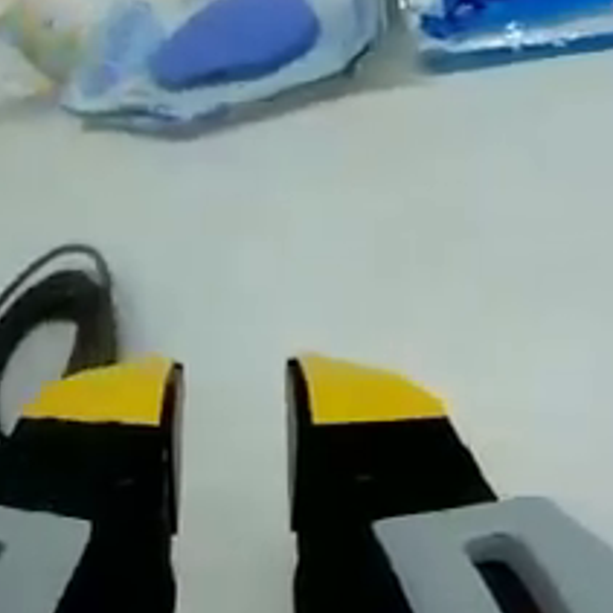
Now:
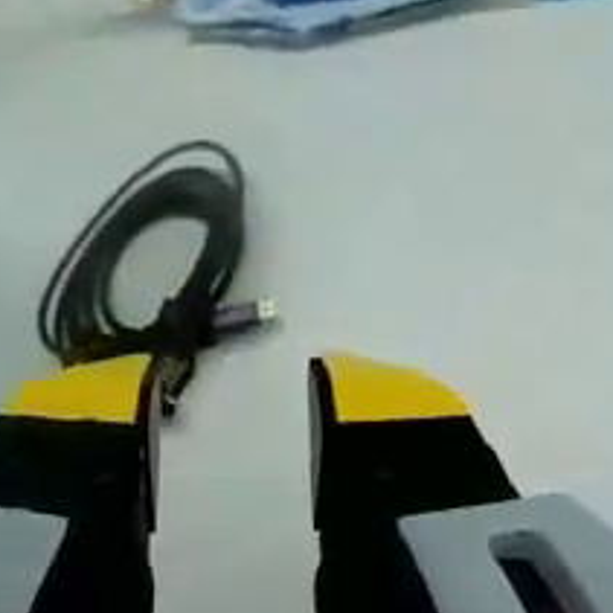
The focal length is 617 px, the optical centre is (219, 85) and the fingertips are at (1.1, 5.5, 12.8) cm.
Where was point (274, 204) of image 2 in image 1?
[145, 304]
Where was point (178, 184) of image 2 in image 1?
[55, 287]
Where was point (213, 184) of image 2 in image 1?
[86, 286]
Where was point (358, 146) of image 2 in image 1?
[230, 247]
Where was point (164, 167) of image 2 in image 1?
[42, 271]
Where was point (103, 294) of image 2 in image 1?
out of view
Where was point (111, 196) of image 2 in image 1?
out of view
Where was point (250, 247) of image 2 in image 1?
[122, 347]
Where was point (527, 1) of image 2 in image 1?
[416, 77]
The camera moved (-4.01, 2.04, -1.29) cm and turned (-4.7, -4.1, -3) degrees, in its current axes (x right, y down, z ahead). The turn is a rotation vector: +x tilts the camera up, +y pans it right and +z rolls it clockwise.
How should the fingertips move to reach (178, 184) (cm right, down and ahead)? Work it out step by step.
Match in image 1: (55, 287)
Lens distortion: too large to triangulate
Depth ≈ 28.9 cm
Right of the camera = (x - centre x) × depth / focal length = (178 - 219) × 28.9 / 617 = -1.9 cm
Down from the camera = (y - centre y) × depth / focal length = (184 - 85) × 28.9 / 617 = 4.6 cm
From the fingertips = (right, down, depth) - fingertips = (-1.9, 4.6, 28.9) - (1.1, 5.5, 12.8) = (-3.0, -0.9, 16.1) cm
Between the fingers? no
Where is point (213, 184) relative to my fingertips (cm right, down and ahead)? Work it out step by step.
Match in image 1: (86, 286)
Lens distortion: too large to triangulate
Depth ≈ 27.5 cm
Right of the camera = (x - centre x) × depth / focal length = (213 - 219) × 27.5 / 617 = -0.3 cm
Down from the camera = (y - centre y) × depth / focal length = (184 - 85) × 27.5 / 617 = 4.4 cm
From the fingertips = (right, down, depth) - fingertips = (-0.3, 4.4, 27.5) - (1.1, 5.5, 12.8) = (-1.4, -1.1, 14.7) cm
Between the fingers? no
